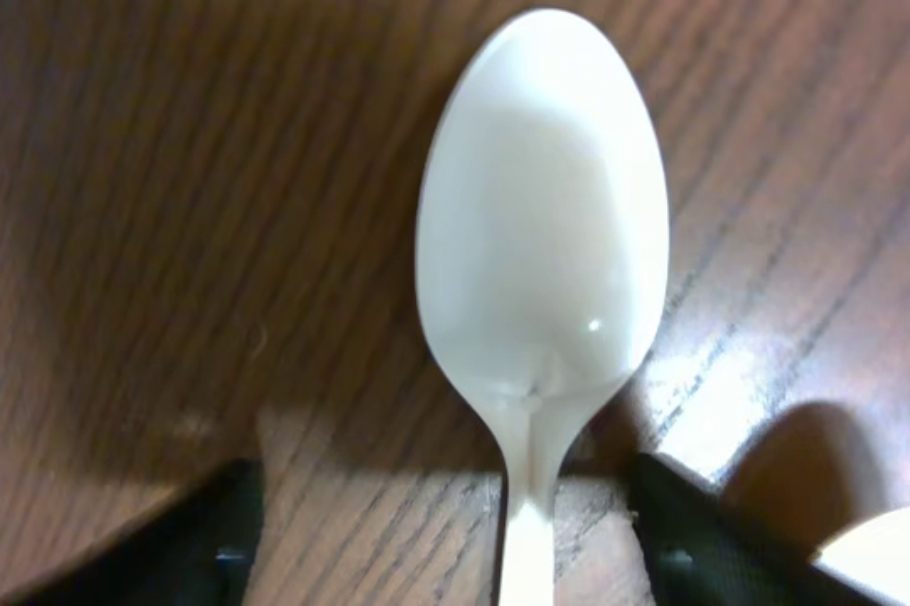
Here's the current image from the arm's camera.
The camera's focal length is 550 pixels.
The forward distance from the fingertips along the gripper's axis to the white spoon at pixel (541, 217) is 0.9 centimetres.
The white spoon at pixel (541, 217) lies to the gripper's right.
